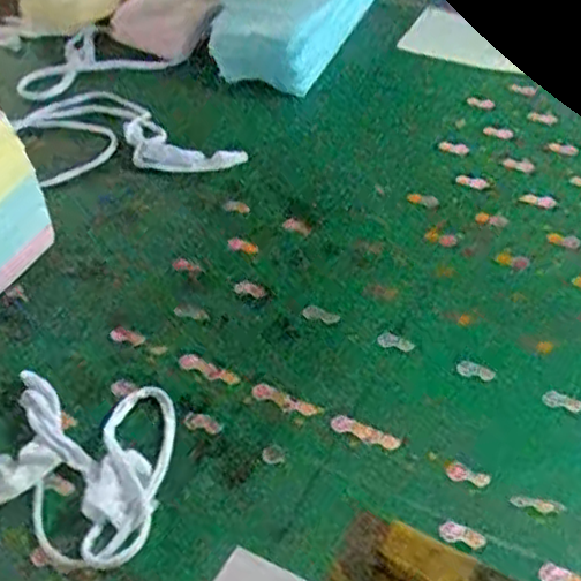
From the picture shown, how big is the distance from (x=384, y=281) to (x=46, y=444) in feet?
1.165

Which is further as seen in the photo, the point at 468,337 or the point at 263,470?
the point at 468,337

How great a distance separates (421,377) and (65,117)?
1.968 feet

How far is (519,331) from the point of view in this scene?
739mm

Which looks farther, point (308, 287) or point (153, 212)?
point (153, 212)

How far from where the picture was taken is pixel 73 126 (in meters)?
1.016

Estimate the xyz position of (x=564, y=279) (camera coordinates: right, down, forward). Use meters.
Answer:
(0.276, -0.011, 0.780)

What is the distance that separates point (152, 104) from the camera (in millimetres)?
994

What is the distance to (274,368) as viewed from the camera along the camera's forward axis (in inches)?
27.57

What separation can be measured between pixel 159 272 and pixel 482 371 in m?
0.339

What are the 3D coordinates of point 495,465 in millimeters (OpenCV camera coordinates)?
(167, 143, 636)

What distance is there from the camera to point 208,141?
948 millimetres

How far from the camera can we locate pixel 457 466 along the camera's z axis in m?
0.636

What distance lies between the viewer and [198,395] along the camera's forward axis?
2.278ft

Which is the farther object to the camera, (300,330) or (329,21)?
(329,21)

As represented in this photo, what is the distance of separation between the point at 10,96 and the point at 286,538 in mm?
863

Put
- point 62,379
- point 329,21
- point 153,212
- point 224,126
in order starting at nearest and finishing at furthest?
point 62,379 < point 153,212 < point 224,126 < point 329,21

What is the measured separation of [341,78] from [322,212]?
25.9 cm

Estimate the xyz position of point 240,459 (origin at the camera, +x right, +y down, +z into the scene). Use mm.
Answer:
(-41, 139, 643)

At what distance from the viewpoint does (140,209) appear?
2.879ft

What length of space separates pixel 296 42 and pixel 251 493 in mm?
612

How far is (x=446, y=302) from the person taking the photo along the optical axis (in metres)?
0.764

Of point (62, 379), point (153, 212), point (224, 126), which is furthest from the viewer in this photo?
point (224, 126)
